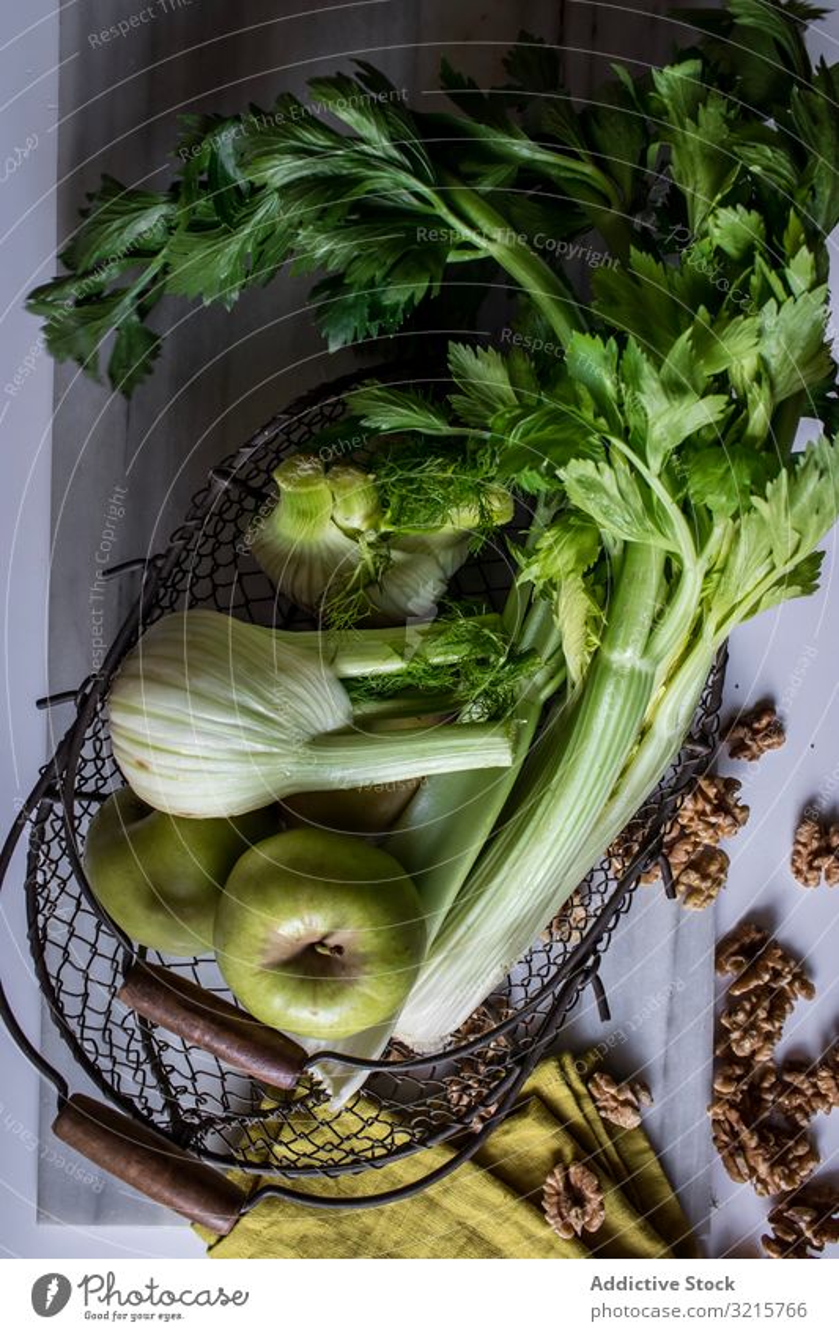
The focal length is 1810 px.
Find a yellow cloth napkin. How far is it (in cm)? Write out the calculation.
Location: (484, 1195)
Opposite edges: (200, 1232), (658, 1166)
Size in pixels = sqrt((658 - 200)**2 + (1232 - 1166)**2) = 463 px
Real size ~ 20.0 cm
Depth = focal length * real size / size in pixels = 1810 * 20.0 / 463 = 78.2 cm
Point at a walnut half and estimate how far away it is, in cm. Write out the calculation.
Location: (573, 1201)
Opposite edges: (564, 1165), (580, 1236)
Size in pixels = sqrt((580 - 564)**2 + (1236 - 1165)**2) = 73 px
Real size ~ 3.1 cm
Depth = focal length * real size / size in pixels = 1810 * 3.1 / 73 = 76.9 cm
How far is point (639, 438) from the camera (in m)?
0.626
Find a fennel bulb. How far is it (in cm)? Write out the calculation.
Location: (260, 721)
Opposite edges: (109, 702), (509, 752)
Size in pixels = sqrt((509 - 109)**2 + (752 - 702)**2) = 403 px
Real size ~ 15.0 cm
Depth = focal length * real size / size in pixels = 1810 * 15.0 / 403 = 67.4 cm
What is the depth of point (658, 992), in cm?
79.3
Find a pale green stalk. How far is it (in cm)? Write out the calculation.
Location: (545, 819)
Opposite edges: (422, 1045), (663, 559)
Size in pixels = sqrt((663 - 422)**2 + (1045 - 559)**2) = 542 px
Real size ~ 21.2 cm
Depth = focal length * real size / size in pixels = 1810 * 21.2 / 542 = 70.8 cm
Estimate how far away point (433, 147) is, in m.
0.669
